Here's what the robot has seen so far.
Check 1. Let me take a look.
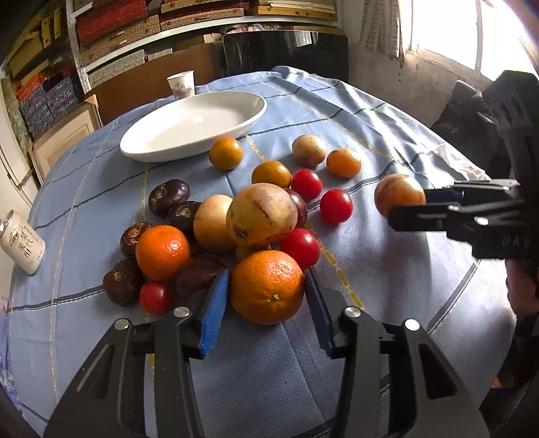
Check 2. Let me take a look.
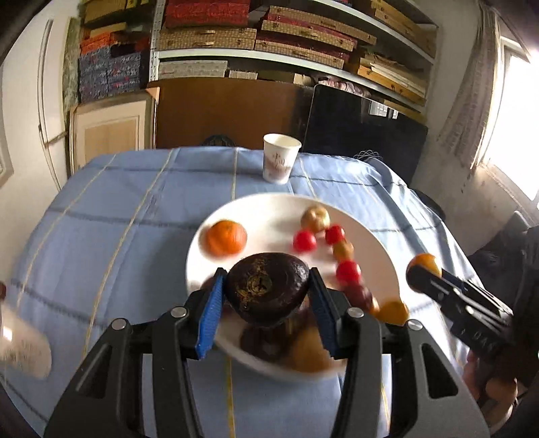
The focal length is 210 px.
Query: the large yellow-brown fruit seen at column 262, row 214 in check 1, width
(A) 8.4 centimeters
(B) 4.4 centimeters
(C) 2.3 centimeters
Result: B
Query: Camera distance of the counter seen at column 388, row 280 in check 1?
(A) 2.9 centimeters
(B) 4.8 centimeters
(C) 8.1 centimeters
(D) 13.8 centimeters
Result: D
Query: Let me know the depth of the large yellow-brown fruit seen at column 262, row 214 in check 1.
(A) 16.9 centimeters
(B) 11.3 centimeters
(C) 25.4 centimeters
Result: B
